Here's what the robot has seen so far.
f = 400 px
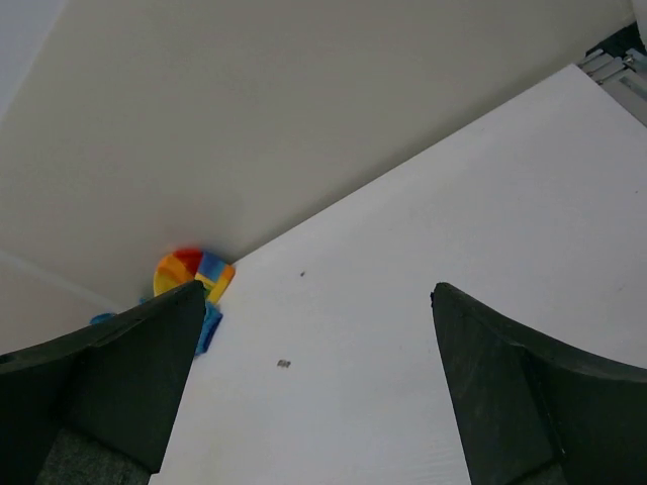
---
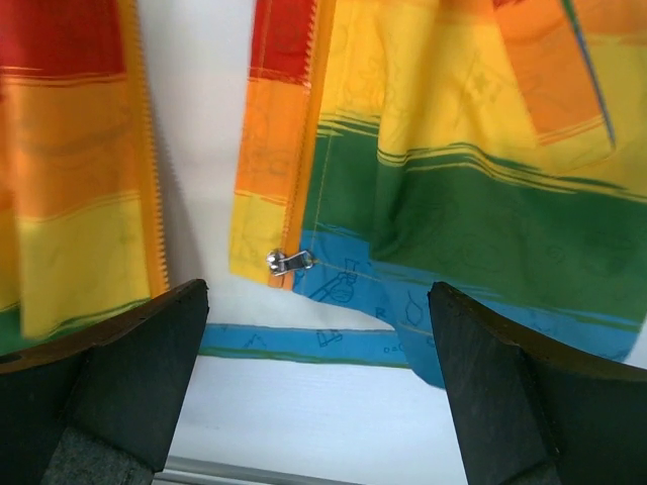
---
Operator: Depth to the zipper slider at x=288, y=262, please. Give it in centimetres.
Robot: 21.1 cm.
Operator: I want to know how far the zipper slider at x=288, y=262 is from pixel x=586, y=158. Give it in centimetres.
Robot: Looks like 14.5 cm.
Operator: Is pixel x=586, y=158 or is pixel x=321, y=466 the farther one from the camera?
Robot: Probably pixel x=321, y=466.
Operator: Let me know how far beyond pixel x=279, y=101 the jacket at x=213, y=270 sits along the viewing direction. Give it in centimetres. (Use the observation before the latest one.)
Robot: Approximately 23.4 cm.
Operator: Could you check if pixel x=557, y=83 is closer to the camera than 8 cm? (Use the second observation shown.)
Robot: no
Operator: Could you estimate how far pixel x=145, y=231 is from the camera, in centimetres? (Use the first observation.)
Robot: 84.1 cm.
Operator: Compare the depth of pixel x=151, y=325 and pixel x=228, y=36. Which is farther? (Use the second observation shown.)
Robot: The farther one is pixel x=228, y=36.
